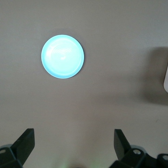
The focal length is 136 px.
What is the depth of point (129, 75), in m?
0.608
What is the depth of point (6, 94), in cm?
64.2
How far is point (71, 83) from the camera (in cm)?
62.3
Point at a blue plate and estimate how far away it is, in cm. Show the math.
Pixel: (62, 56)
Edge pixels: (62, 34), (62, 78)
Size in the image = 78 - 34 = 44 px
Real size: about 18.6 cm
Distance = focal length * real size / size in the image = 136 * 18.6 / 44 = 57.5 cm
